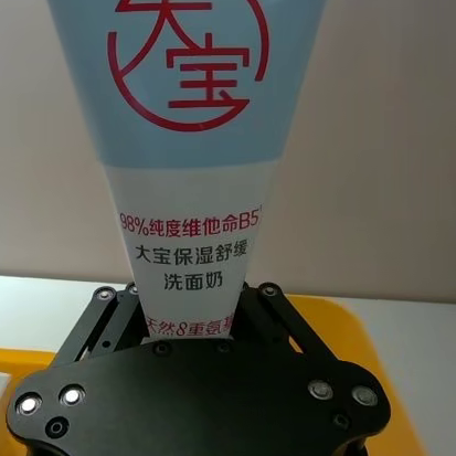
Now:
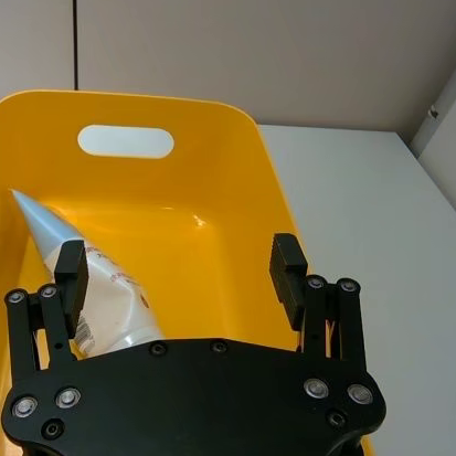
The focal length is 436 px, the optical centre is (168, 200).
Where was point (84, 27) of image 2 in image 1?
hidden
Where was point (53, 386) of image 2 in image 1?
on the gripper
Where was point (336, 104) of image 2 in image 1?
[420, 278]
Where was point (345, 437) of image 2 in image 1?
on the gripper
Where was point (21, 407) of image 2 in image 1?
on the gripper
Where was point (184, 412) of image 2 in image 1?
on the gripper
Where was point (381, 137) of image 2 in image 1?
out of view
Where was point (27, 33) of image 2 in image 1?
hidden
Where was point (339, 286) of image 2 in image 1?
on the gripper
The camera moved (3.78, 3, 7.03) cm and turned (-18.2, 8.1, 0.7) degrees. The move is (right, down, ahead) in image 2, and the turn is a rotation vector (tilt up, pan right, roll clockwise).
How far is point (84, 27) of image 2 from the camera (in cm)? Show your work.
Same point in image 1: hidden, so can't triangulate
Depth by eye ≈ 45.1 cm
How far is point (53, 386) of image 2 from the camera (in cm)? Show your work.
Same point in image 1: it moves with the camera, so can't triangulate
Depth by eye ≈ 11.1 cm
